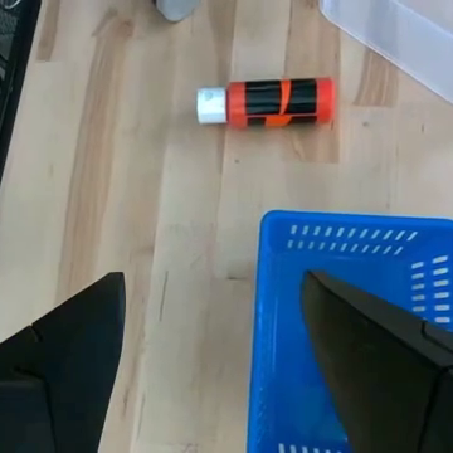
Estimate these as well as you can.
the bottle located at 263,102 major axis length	98 mm.
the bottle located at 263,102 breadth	32 mm.
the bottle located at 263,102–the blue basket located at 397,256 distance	140 mm.
